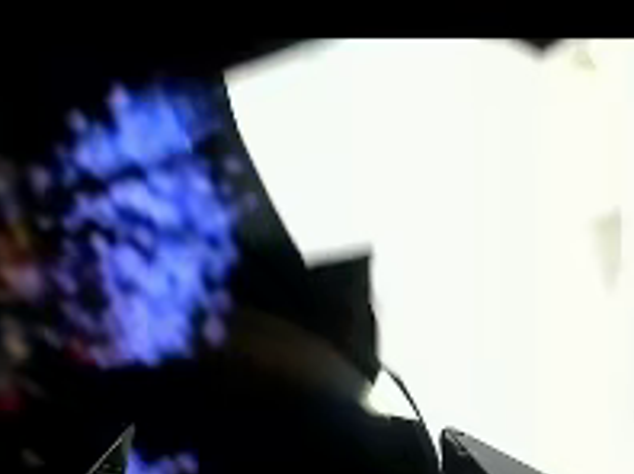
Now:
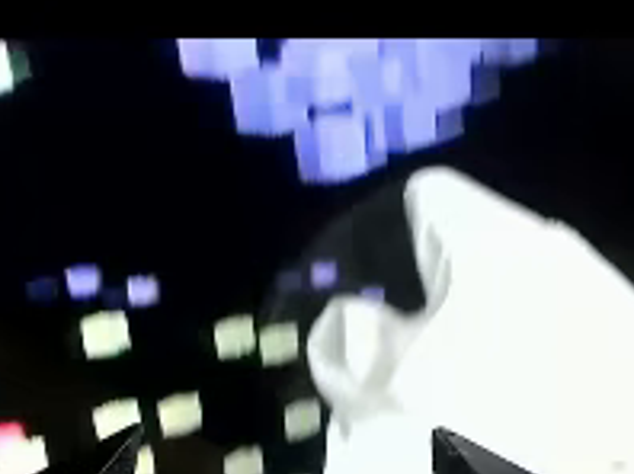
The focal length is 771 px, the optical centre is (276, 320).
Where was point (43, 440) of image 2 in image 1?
out of view
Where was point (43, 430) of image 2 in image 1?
out of view
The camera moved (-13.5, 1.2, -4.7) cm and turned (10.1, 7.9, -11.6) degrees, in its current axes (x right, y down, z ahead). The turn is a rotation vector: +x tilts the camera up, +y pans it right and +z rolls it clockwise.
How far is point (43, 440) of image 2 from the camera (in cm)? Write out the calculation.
In image 1: out of view, so can't triangulate
Depth ~ 27.0 cm
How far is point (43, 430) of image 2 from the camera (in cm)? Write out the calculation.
In image 1: out of view, so can't triangulate
Depth ~ 26.9 cm
